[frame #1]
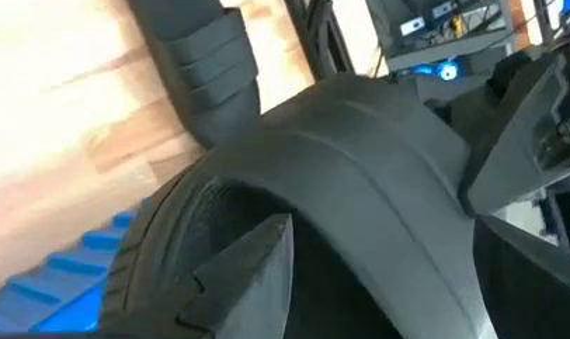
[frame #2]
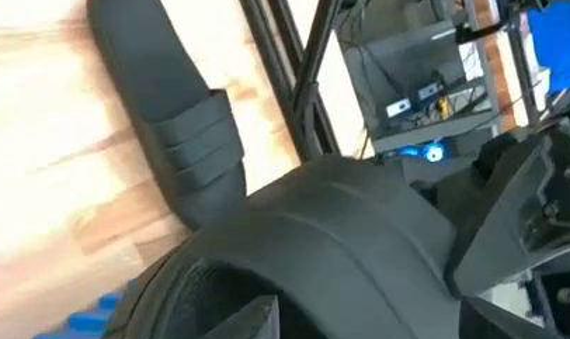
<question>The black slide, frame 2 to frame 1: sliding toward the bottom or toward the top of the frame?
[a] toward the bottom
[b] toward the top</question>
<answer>b</answer>
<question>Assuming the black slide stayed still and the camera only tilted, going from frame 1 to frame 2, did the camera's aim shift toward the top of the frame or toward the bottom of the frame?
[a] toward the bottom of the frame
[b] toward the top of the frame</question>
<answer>b</answer>
